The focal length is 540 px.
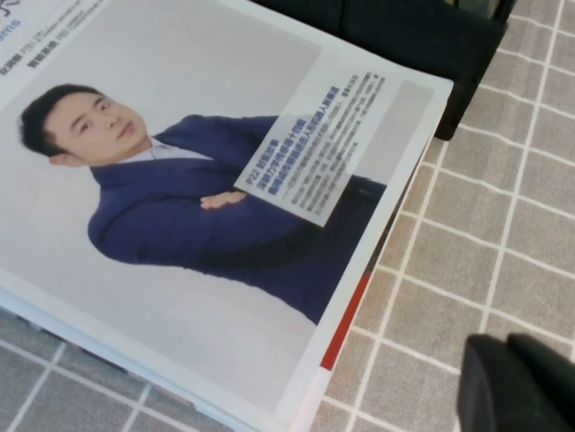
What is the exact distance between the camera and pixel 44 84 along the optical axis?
0.301 metres

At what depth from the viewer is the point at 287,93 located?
30.9 cm

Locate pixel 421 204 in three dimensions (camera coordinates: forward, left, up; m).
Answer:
(0.336, -0.084, 0.014)

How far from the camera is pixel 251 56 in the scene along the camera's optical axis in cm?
32.0

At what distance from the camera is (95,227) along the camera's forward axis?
263 mm

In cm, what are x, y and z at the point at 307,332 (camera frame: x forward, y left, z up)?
(24.6, -1.0, -4.7)

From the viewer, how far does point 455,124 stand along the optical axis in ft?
1.135

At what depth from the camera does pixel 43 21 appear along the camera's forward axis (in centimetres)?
32.2

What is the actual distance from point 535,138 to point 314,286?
0.208 meters

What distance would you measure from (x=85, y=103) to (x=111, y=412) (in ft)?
0.531

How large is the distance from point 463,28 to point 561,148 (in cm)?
13.0

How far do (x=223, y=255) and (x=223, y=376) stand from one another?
58 mm

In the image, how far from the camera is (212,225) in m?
0.268

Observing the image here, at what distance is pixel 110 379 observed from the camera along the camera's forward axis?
27.3 centimetres

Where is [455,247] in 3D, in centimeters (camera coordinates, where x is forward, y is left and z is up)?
(32.4, -10.0, -1.2)

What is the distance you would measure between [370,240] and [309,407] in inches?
3.40

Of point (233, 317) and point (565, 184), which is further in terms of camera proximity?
point (565, 184)

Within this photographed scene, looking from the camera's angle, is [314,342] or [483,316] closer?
[314,342]

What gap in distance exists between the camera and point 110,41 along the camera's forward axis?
318 millimetres

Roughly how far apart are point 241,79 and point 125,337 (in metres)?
0.158

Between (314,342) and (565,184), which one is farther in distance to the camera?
(565,184)
